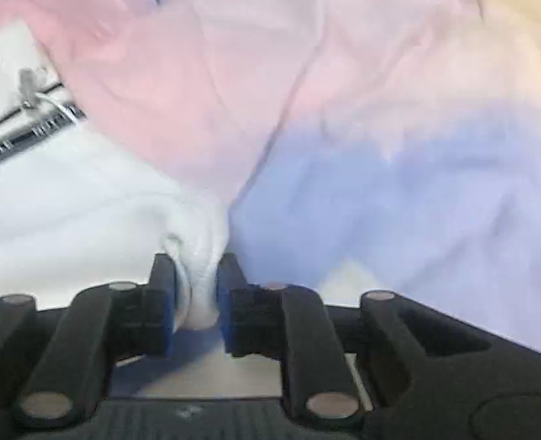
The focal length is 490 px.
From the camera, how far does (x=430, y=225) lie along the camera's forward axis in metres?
0.212

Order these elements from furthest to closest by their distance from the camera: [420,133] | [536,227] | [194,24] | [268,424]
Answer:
[194,24], [420,133], [536,227], [268,424]

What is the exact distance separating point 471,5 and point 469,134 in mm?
135

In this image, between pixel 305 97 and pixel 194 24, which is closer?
pixel 305 97

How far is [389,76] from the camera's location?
268 mm

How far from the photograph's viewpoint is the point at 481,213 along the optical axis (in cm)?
21.3

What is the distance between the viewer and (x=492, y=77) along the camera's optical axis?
0.844 ft

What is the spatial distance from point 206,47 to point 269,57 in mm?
42

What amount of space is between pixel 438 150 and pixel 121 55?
198 mm

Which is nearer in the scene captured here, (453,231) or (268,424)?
(268,424)

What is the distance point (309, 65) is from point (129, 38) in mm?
121

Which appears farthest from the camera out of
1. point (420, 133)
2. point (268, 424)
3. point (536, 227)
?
point (420, 133)

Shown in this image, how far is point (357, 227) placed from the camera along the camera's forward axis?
0.709ft

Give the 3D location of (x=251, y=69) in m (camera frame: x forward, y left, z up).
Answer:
(0.277, 0.010, 0.088)

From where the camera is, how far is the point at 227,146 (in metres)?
0.244

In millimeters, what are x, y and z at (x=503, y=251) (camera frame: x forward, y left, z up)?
(199, -103, -16)

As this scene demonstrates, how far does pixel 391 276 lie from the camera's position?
7.84 inches

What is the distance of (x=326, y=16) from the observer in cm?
30.7

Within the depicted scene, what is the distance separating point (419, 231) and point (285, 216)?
0.061 metres

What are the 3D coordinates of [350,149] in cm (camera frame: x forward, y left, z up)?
(24.2, -4.0, 3.4)

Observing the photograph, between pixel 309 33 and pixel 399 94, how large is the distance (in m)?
0.077

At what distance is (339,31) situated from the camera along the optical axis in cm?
29.7

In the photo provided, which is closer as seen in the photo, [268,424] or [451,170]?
[268,424]
